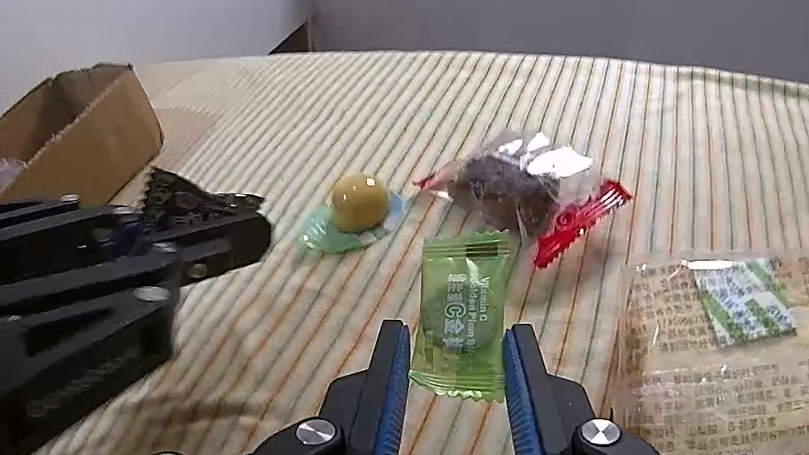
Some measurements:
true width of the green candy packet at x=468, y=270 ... 2.0 centimetres.
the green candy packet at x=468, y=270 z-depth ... 13.0 centimetres.
